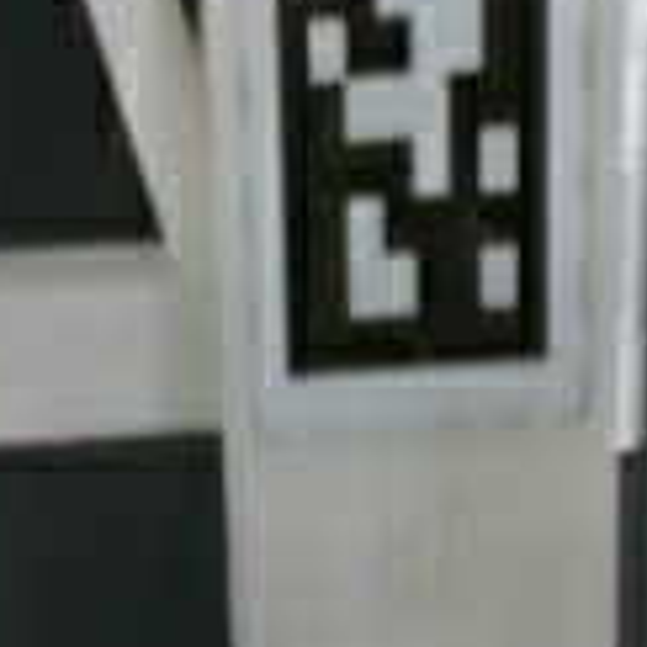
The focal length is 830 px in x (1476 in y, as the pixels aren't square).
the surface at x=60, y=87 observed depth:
228 mm
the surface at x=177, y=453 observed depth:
242 mm
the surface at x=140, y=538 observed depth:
245 mm
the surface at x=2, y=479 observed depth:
239 mm
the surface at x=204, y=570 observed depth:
247 mm
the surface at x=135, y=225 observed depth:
233 mm
